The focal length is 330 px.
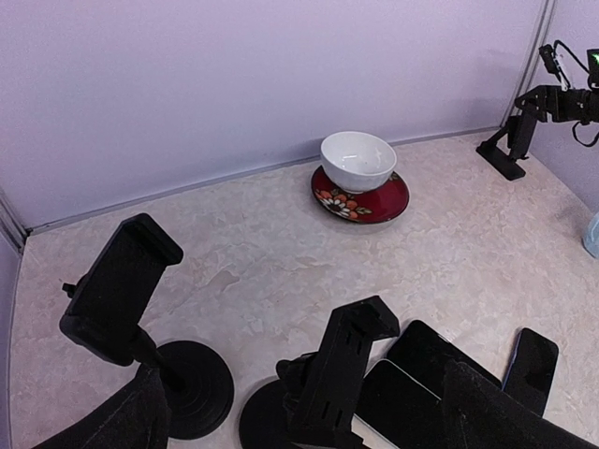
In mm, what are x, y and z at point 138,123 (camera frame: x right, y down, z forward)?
(-246, -155, 445)

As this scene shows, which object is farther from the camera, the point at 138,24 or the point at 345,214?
the point at 345,214

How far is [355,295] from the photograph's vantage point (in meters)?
0.408

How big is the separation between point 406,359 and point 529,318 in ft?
0.690

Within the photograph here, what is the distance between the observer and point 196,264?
1.412 feet

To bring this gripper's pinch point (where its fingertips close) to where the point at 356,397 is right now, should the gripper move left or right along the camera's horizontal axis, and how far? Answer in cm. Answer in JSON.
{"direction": "right", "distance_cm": 2.4}

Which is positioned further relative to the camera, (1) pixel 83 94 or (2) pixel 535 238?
(2) pixel 535 238

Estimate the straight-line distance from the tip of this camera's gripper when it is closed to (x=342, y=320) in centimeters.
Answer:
5.7

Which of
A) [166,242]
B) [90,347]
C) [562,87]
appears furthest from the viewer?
[562,87]

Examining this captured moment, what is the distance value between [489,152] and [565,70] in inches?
10.53

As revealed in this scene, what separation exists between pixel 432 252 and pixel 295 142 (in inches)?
12.15

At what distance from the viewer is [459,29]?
52.6 cm

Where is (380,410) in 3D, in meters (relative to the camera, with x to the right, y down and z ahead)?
(0.083, 0.193, 0.301)

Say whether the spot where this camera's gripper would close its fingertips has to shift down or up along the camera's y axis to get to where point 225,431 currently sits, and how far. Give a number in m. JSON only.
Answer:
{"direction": "down", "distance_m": 0.160}

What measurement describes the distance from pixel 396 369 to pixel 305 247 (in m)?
0.206

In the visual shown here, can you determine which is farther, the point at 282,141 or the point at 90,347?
the point at 282,141

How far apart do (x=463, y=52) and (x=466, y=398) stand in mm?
707

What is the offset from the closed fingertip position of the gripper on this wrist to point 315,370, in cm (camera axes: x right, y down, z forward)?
(0.5, 1.1, 3.6)

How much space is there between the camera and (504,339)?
36.0 centimetres

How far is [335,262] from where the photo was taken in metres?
0.442

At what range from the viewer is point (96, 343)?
123 millimetres

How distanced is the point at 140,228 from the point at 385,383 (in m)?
0.290

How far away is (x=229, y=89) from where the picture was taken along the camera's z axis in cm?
47.0

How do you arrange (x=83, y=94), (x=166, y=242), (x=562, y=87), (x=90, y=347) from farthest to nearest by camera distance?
(x=562, y=87)
(x=83, y=94)
(x=166, y=242)
(x=90, y=347)

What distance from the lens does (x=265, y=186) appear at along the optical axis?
54.1cm

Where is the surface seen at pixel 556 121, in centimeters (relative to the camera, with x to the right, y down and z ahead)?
(44.2, -18.0, 43.2)

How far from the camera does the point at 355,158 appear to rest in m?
0.537
